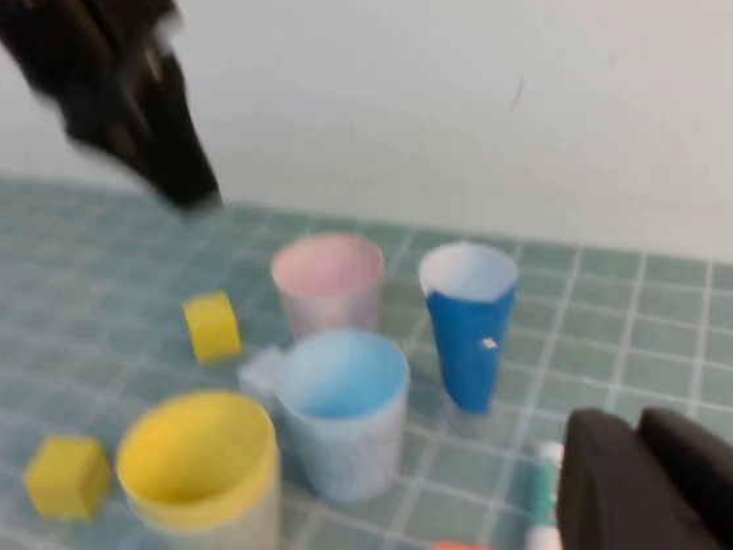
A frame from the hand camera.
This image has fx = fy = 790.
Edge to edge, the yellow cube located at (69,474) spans 50 mm.
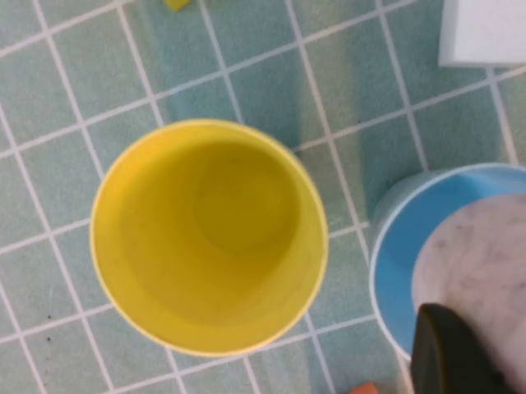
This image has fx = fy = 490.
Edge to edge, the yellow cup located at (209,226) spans 80 mm.
